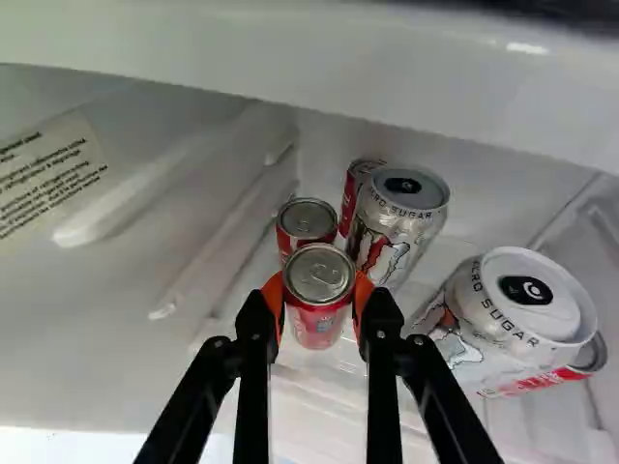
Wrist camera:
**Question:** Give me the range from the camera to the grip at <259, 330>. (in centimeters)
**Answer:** 12.4 centimeters

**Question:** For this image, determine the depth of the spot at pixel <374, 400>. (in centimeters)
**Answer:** 9.4 centimeters

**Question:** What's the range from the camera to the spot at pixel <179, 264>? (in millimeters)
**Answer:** 179 millimeters

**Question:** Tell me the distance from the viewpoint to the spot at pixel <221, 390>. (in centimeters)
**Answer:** 11.6 centimeters

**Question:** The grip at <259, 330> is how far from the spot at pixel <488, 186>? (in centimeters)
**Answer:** 34.8 centimeters

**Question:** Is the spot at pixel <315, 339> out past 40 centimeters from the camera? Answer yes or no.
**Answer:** no

